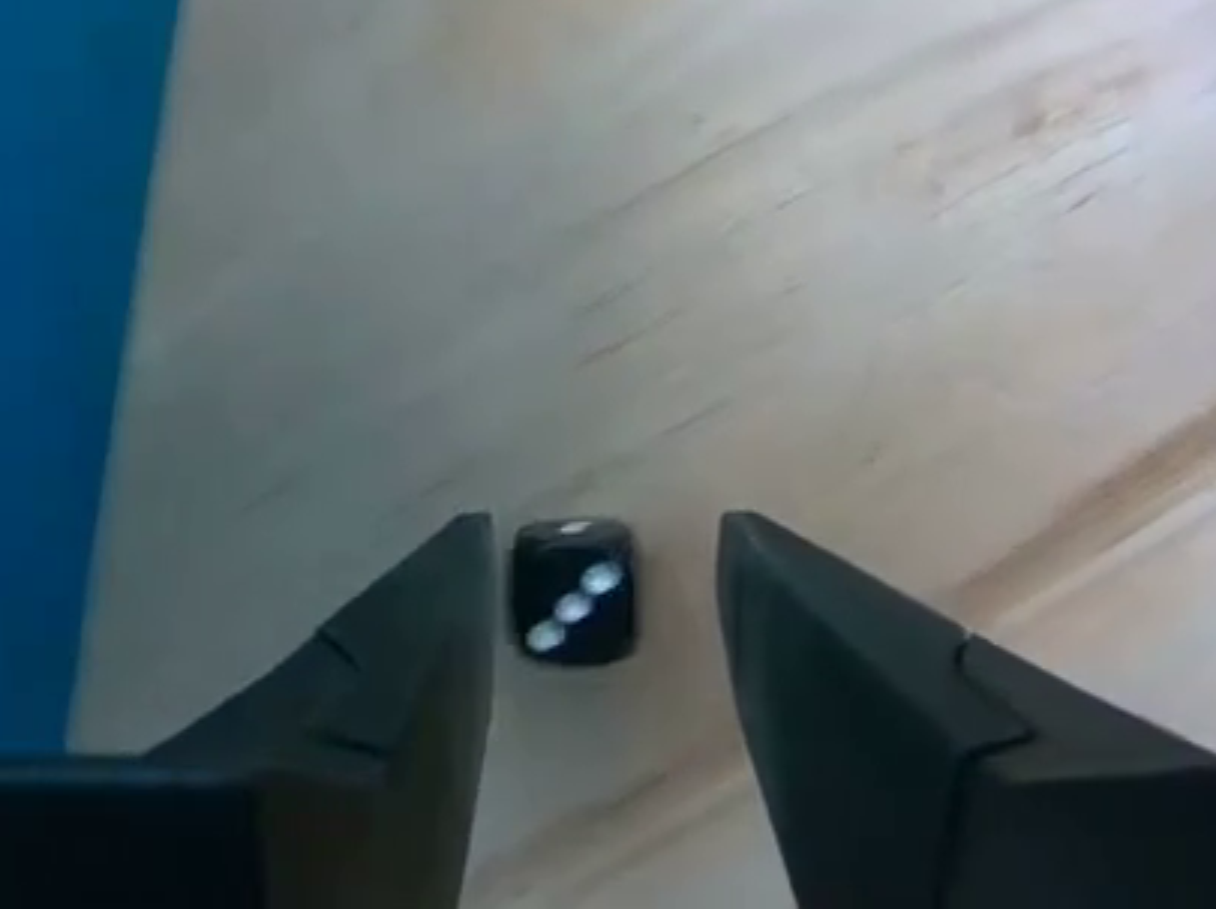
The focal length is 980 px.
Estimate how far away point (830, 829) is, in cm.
7.8
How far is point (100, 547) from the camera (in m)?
0.123
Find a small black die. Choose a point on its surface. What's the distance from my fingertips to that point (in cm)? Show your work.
Where the fingertips would meet: at (612, 547), depth ~ 11.0 cm
Small black die: at (568, 574), depth ~ 10.9 cm
Forward = object depth - fingertip depth = 10.9 - 11.0 = -0.1 cm
Right of the fingertips ~ -0.5 cm
Down from the fingertips ~ 0.3 cm
Distance = sqrt(forward**2 + right**2 + down**2) = sqrt((-0.1)**2 + (-0.5)**2 + 0.3**2) = 0.6 cm
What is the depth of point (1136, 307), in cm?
10.7
